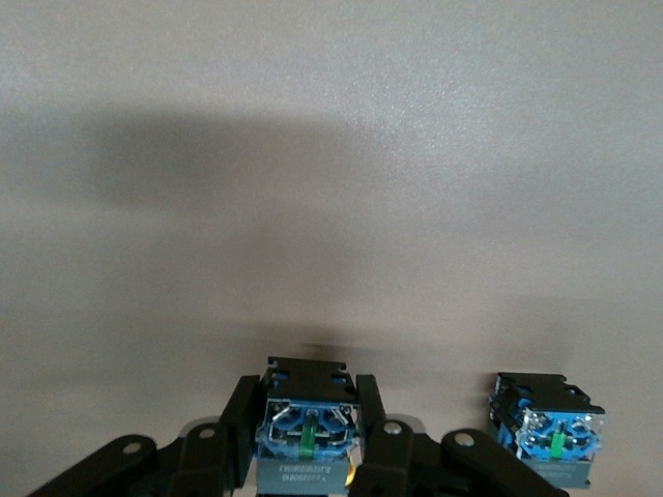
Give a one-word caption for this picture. Components
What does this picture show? A black gripper holds a small black, blue and clear component with a green strip over a plain greyish surface, and a similar component sits to the right.
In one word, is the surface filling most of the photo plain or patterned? Plain
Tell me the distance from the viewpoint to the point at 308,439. 138 mm
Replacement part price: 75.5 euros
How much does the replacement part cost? The replacement part costs 75.5 euros.
